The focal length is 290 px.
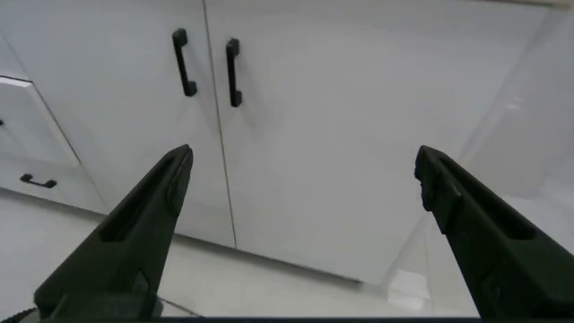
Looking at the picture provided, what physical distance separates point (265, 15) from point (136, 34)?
8.23 inches

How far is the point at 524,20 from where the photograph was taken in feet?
0.981

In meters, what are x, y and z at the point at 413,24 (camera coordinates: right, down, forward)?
(0.149, -0.159, 0.330)

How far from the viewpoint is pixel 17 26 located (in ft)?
1.590

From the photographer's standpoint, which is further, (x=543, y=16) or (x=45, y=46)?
(x=45, y=46)

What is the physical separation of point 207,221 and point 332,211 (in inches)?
13.07

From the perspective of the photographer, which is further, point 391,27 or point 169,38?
point 169,38

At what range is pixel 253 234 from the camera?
28.63 inches

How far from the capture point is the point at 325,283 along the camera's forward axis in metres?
0.816

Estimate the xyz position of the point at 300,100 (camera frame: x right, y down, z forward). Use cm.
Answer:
(2.5, -9.3, 43.8)

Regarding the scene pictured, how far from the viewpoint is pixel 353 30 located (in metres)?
0.350

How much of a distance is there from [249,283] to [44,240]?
2.168 feet

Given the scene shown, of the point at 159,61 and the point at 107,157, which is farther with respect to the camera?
the point at 107,157

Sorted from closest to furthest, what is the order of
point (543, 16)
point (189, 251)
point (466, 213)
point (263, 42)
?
point (466, 213), point (543, 16), point (263, 42), point (189, 251)

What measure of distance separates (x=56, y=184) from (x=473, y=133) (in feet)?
3.296

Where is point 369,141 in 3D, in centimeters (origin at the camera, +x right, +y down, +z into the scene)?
(13.6, -3.3, 45.3)

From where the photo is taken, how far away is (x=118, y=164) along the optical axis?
67.5cm

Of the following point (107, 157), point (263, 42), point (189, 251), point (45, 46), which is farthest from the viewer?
point (189, 251)

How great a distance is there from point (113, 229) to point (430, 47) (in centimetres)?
37.4

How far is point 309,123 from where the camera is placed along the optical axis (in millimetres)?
460

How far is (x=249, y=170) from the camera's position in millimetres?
574

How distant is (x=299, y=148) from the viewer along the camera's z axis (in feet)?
1.644

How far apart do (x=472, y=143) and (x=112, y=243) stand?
0.456m
